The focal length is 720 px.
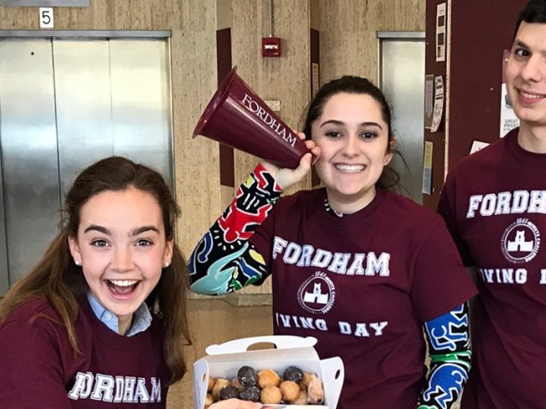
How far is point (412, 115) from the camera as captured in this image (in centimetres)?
616

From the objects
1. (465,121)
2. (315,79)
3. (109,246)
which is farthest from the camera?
(315,79)

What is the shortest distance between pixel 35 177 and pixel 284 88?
2.24 m

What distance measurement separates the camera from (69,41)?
19.3 feet

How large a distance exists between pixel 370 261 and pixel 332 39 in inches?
182

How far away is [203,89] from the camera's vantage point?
5.86 metres

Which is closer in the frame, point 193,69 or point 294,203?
point 294,203

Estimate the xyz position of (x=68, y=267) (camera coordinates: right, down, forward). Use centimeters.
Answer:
(-45, 14, 161)

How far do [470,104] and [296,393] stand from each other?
2409mm

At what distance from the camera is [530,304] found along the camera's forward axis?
150cm

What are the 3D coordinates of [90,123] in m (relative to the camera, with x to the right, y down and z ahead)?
(-1.49, -0.66, 5.98)

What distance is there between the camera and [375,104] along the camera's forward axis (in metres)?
1.66

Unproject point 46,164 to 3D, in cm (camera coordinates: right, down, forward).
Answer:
(-186, -33, 603)

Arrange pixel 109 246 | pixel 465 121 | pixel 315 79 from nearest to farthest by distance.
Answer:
pixel 109 246 → pixel 465 121 → pixel 315 79

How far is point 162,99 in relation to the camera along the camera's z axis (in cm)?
597

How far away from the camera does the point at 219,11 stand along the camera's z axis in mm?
5640

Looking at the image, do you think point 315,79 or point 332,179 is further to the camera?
point 315,79

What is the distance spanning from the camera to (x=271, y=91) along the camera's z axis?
540 centimetres

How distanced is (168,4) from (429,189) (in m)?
2.96

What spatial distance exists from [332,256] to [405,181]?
488 centimetres

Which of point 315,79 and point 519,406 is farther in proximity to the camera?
point 315,79

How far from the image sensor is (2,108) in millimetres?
5961

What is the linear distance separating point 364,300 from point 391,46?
4.79m
